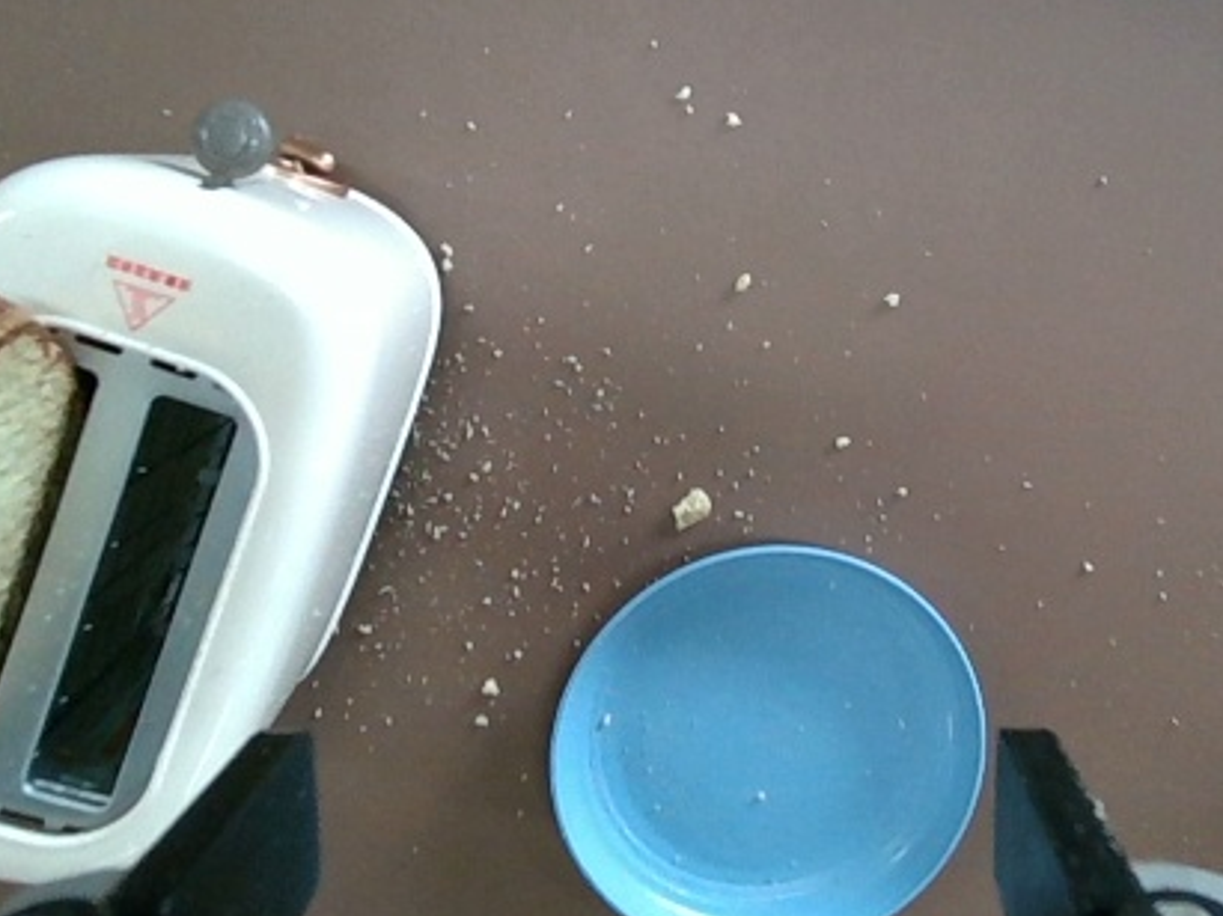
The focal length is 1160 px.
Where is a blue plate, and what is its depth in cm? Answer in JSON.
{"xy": [769, 750], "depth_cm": 53.4}
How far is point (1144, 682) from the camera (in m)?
0.558
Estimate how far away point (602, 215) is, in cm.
50.1
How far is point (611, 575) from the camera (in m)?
0.520
